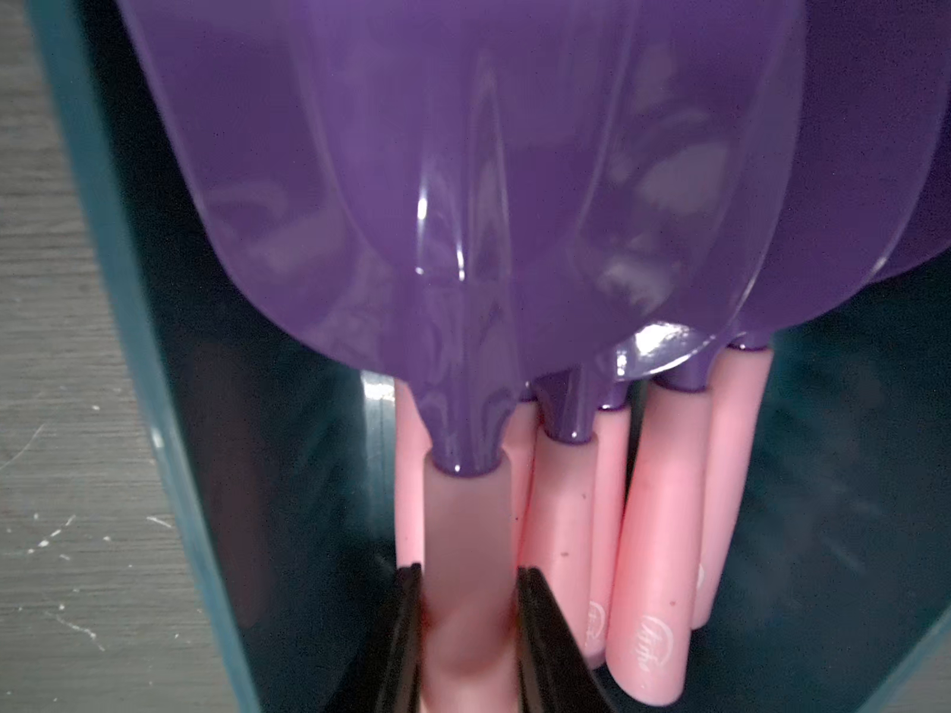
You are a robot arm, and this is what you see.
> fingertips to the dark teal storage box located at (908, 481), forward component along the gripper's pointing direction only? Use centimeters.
1.2 cm
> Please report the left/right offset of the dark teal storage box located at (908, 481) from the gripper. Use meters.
0.103 m right
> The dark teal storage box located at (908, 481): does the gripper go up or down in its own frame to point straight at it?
up
